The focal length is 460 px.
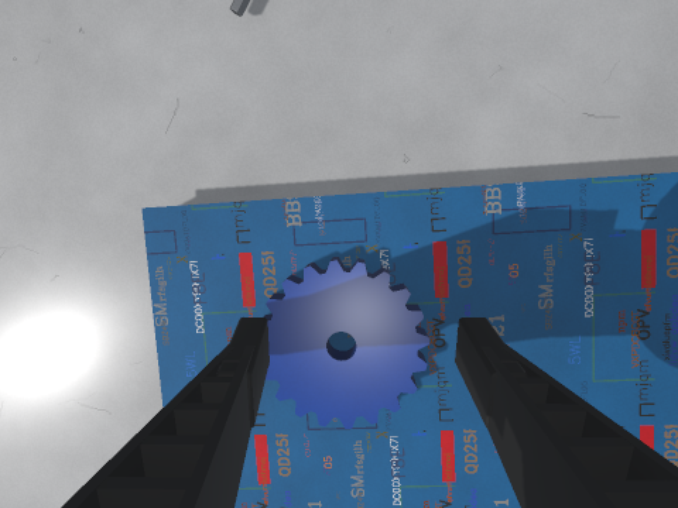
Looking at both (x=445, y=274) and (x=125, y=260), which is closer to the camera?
(x=445, y=274)

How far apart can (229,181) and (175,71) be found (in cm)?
4.6

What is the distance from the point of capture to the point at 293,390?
155 millimetres

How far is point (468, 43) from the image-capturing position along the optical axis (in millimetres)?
167

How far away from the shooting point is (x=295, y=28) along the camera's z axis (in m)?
0.169

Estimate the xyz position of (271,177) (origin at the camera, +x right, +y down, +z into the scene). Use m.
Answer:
(-0.026, -0.029, 0.176)

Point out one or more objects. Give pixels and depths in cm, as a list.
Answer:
- gear (351, 370): 15.3 cm
- book (490, 253): 15.7 cm

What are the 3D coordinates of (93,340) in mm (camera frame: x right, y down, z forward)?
(-100, 36, 186)

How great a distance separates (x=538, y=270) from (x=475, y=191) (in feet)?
0.112

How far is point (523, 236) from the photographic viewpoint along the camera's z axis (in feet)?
0.512

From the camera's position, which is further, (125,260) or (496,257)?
(125,260)

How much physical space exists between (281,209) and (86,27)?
0.105 metres

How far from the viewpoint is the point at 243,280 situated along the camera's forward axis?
0.532 ft

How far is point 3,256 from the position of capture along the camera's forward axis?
0.184 meters

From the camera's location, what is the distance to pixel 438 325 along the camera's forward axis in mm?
161

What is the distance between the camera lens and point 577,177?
171mm
